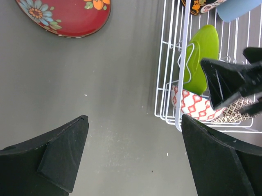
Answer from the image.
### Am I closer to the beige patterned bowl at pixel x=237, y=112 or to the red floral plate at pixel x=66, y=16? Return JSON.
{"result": "red floral plate"}

